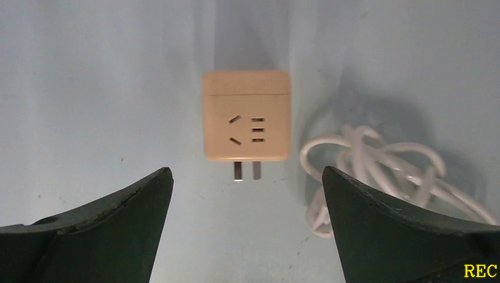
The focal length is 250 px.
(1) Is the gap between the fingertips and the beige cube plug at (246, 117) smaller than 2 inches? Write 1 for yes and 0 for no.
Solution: 1
